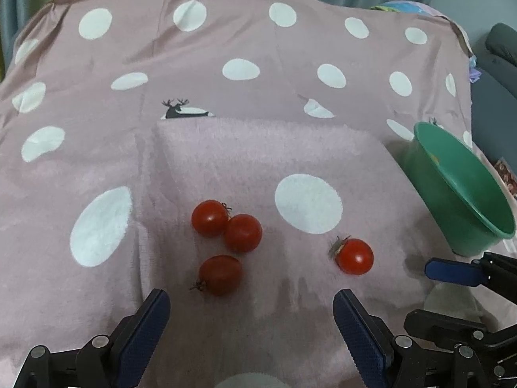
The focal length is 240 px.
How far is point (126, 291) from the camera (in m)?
0.126
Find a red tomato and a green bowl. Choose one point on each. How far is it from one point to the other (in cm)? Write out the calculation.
Red tomato: pixel (244, 232), depth ≈ 17.5 cm
Green bowl: pixel (446, 185), depth ≈ 18.8 cm
Gap in the image plane ≈ 20.9 cm
Depth gap = 18.8 - 17.5 = 1.3 cm
Straight-line distance = sqrt(gap in the image plane^2 + depth gap^2) = sqrt(20.9^2 + 1.3^2) = 20.9 cm
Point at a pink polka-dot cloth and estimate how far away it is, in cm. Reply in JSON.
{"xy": [141, 102], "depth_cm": 28.9}
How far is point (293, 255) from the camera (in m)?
0.195
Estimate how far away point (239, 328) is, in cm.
15.4
